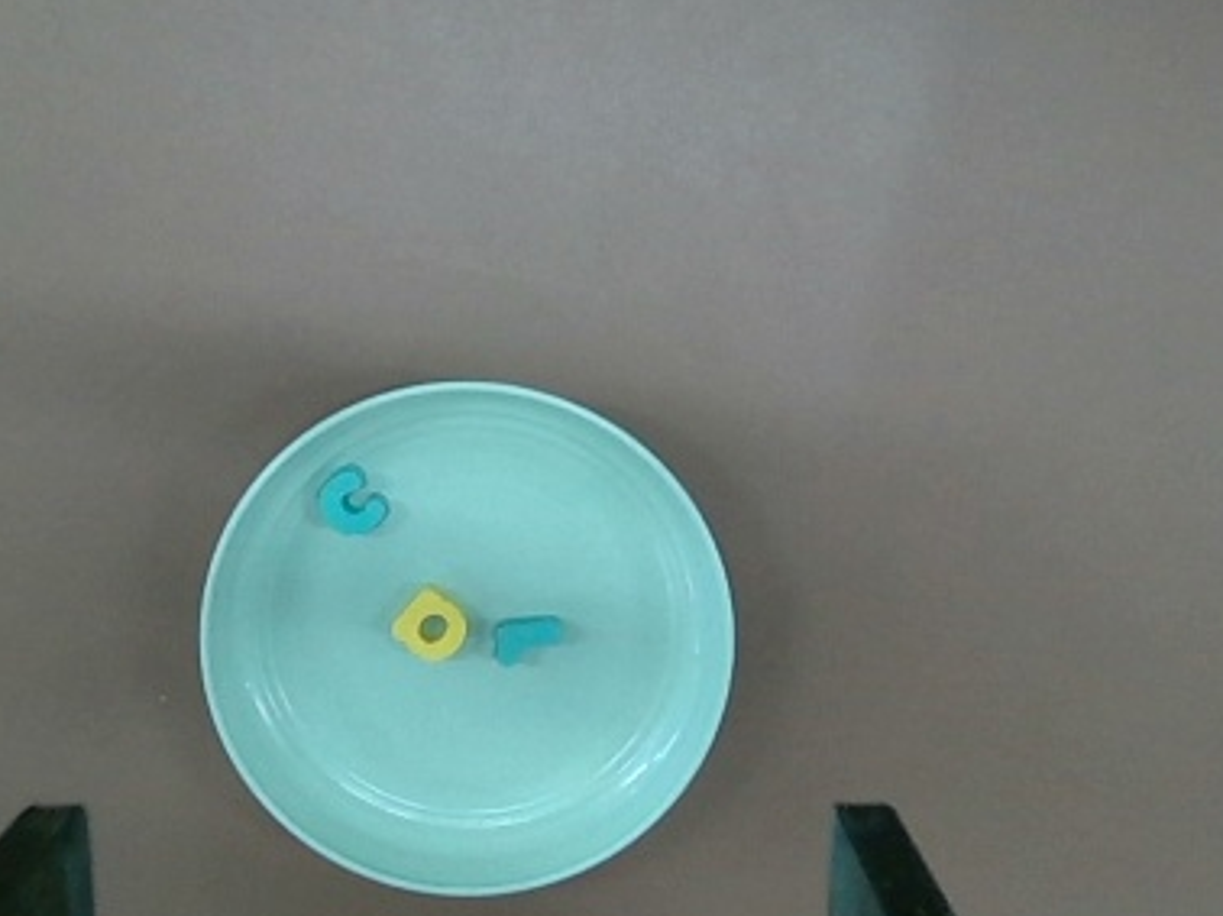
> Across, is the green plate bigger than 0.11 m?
yes
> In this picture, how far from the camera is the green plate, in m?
approximately 0.493 m
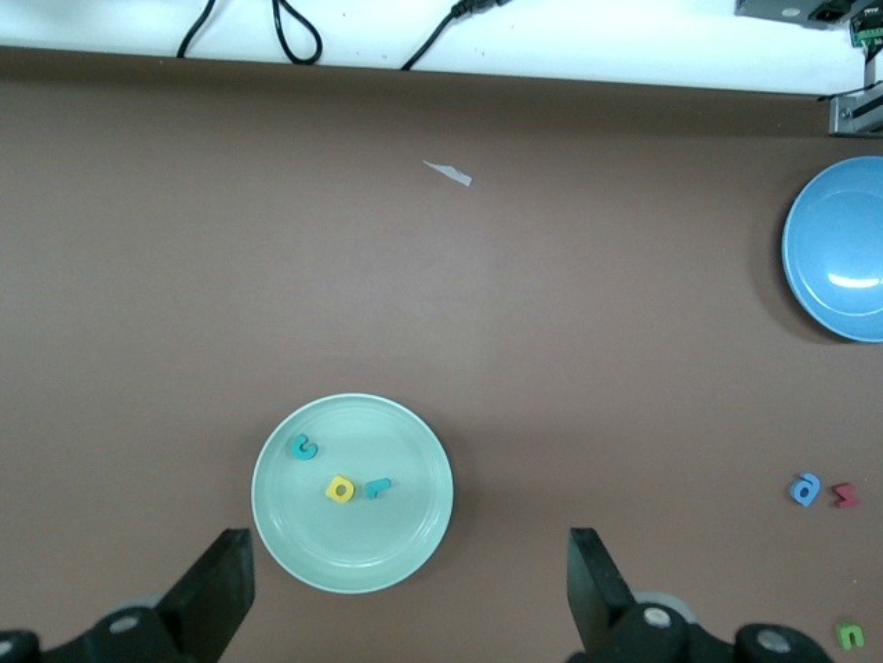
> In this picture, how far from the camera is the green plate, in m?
approximately 0.547 m
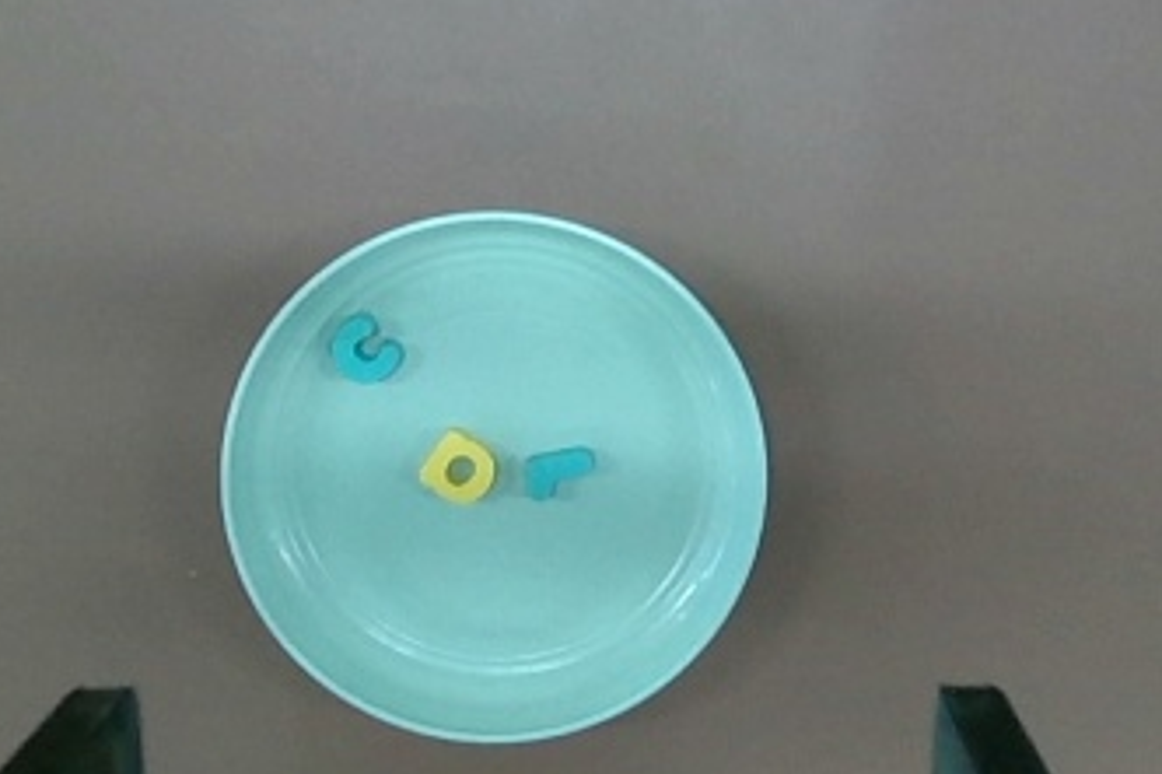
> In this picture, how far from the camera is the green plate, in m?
approximately 0.519 m
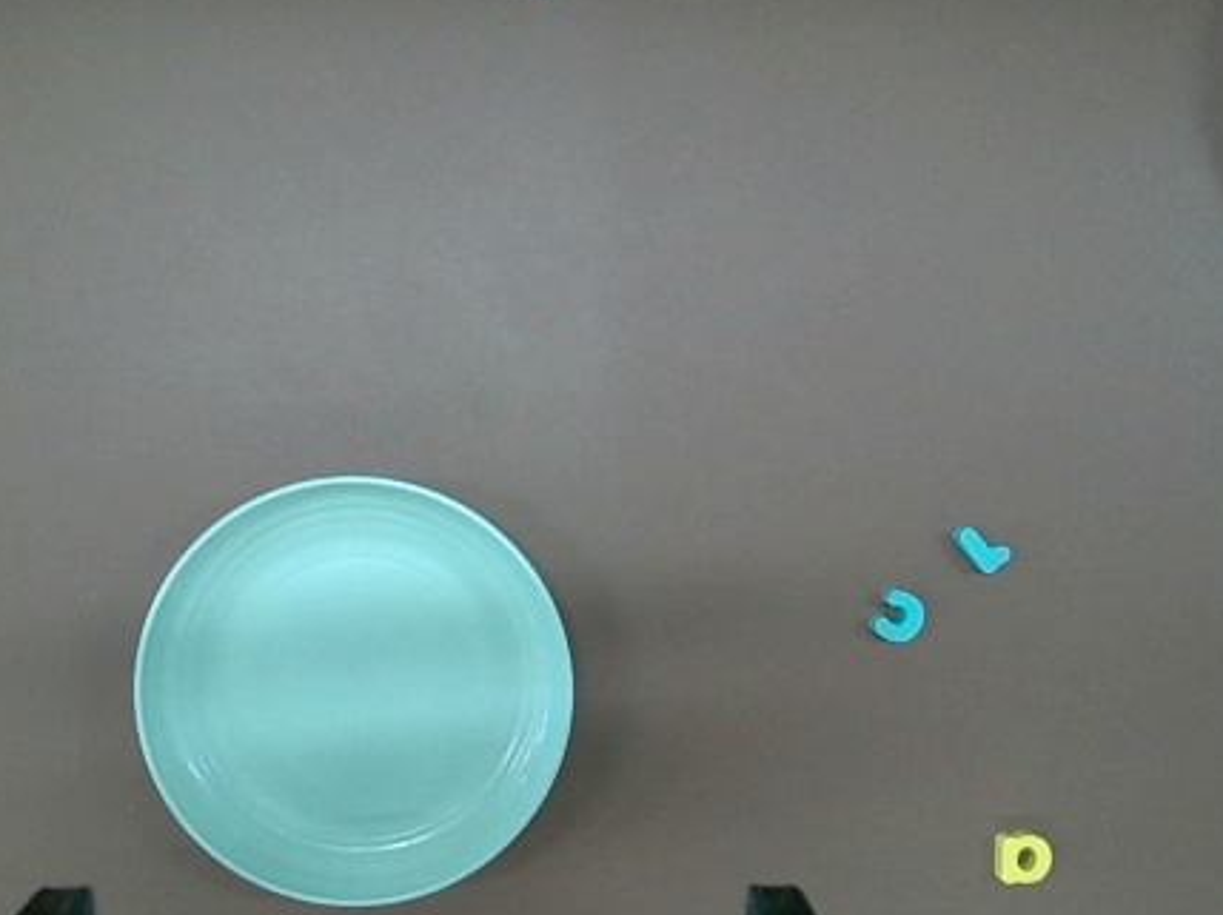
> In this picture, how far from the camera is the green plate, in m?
approximately 0.521 m
